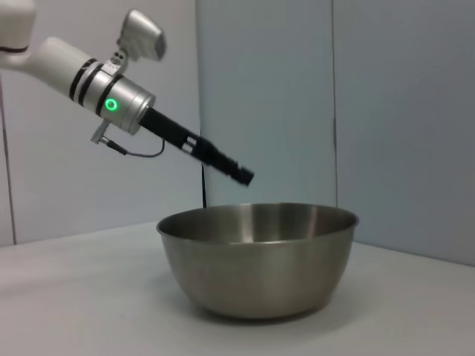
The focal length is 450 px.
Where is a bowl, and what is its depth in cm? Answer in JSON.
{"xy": [248, 261], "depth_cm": 39.9}
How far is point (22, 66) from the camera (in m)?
0.488
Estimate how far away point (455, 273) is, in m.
0.568
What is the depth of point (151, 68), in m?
0.923
